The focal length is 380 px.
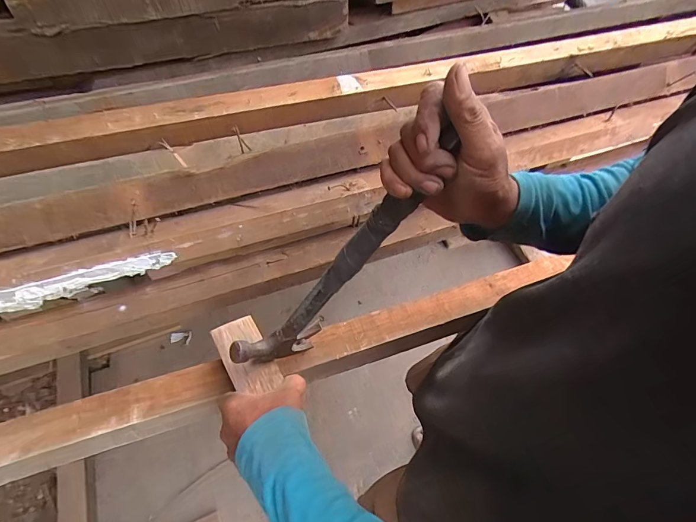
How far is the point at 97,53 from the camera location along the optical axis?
751mm

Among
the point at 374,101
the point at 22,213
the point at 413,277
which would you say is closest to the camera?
the point at 22,213

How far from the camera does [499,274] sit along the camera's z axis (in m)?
0.599

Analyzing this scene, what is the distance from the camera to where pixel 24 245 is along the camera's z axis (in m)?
0.510

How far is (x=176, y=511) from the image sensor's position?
3.353 feet

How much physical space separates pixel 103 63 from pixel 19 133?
0.957 ft

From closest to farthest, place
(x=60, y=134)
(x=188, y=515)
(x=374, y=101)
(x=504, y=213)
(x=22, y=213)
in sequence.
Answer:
(x=504, y=213) → (x=22, y=213) → (x=60, y=134) → (x=374, y=101) → (x=188, y=515)

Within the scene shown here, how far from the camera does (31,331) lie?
52.2 cm

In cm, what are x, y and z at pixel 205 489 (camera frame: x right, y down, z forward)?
(-39.4, 63.2, 105.5)

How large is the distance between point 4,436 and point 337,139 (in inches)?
22.42

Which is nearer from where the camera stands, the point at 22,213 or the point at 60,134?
the point at 22,213

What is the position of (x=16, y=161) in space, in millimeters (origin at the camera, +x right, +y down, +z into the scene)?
(-504, -152, 581)

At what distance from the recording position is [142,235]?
53.1cm

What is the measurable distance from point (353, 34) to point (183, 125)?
539 mm

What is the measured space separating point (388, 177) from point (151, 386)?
0.402m

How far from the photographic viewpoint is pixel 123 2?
27.83 inches

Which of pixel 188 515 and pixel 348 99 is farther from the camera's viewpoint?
pixel 188 515

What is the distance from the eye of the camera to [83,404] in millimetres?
472

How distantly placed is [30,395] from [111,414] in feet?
3.521

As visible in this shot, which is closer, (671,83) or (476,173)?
(476,173)

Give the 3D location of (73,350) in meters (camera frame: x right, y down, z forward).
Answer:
(-0.385, 0.126, 0.535)

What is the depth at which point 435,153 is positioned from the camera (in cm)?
29.2

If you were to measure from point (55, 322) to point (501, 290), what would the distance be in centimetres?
64.2
